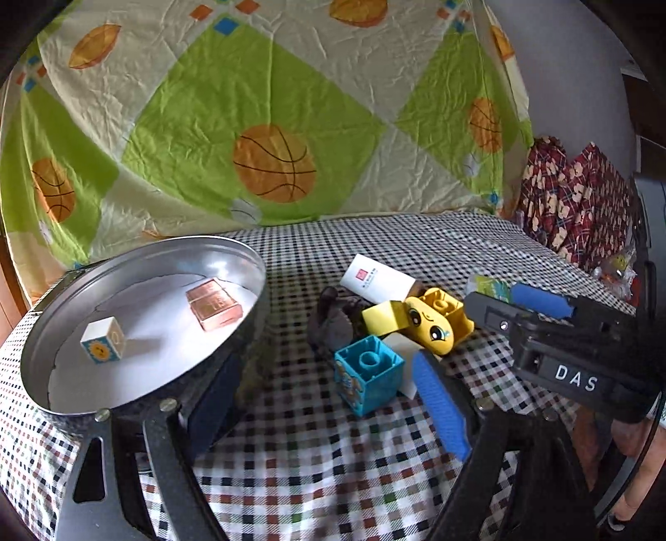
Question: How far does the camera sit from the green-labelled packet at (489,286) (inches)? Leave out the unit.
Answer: 9.6

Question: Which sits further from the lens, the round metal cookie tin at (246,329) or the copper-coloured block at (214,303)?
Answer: copper-coloured block

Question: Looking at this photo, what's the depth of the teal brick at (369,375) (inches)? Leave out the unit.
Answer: 5.7

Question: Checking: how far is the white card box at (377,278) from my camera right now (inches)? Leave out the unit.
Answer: 9.8

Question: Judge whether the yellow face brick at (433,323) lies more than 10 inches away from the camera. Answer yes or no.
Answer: no

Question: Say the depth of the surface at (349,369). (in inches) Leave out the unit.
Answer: 5.6

